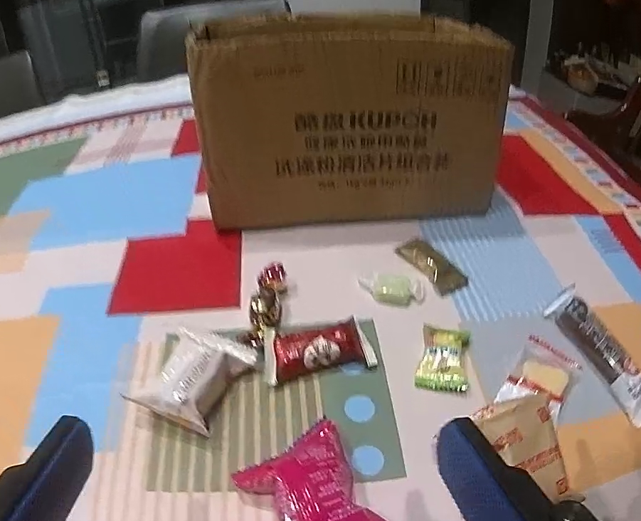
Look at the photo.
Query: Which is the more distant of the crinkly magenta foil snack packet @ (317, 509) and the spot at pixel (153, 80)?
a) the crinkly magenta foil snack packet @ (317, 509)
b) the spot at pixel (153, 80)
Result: b) the spot at pixel (153, 80)
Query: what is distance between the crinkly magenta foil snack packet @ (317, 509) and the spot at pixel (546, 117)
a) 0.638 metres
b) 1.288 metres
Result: a) 0.638 metres
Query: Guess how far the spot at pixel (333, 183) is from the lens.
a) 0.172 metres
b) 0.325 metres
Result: b) 0.325 metres
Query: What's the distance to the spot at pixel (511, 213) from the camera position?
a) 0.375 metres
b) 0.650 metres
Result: a) 0.375 metres
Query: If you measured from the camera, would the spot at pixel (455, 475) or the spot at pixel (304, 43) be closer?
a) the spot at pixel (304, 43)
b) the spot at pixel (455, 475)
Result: b) the spot at pixel (455, 475)
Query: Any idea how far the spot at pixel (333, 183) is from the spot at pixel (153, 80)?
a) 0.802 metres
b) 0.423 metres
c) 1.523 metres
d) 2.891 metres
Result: a) 0.802 metres
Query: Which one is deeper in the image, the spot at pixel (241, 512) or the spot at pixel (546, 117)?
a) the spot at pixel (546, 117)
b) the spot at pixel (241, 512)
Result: a) the spot at pixel (546, 117)
